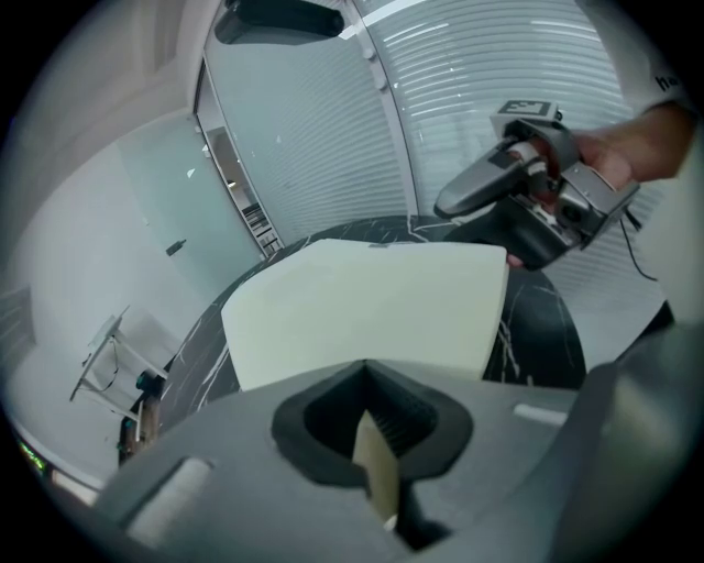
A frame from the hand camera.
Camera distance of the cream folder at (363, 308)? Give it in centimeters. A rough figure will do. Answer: About 14 cm.
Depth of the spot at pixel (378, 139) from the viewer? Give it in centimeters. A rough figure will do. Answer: About 40 cm.
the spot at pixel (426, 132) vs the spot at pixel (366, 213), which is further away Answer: The spot at pixel (366, 213).
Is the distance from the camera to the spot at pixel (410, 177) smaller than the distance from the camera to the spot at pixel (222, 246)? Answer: Yes.
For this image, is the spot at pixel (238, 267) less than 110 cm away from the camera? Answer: No.
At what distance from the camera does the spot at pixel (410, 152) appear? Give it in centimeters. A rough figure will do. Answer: About 38 cm.
